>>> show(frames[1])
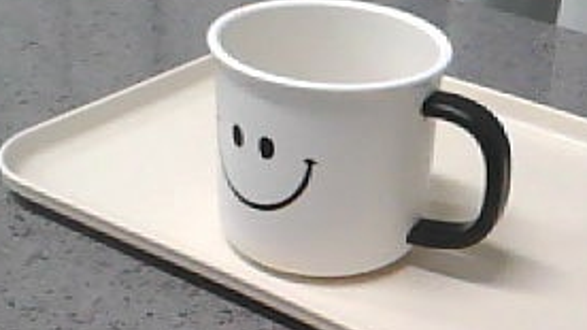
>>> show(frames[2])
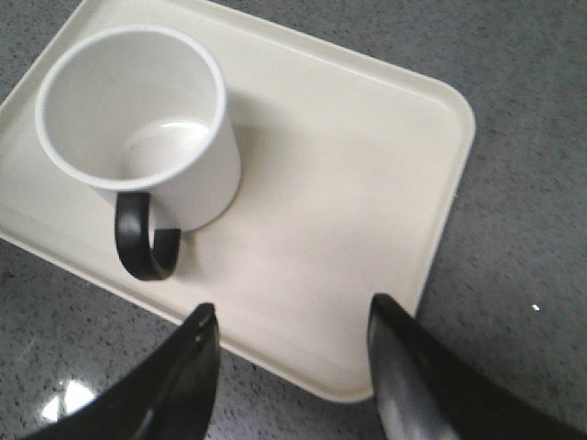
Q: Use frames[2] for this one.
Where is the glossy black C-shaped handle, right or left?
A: left
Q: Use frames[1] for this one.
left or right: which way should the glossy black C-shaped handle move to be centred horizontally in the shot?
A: left
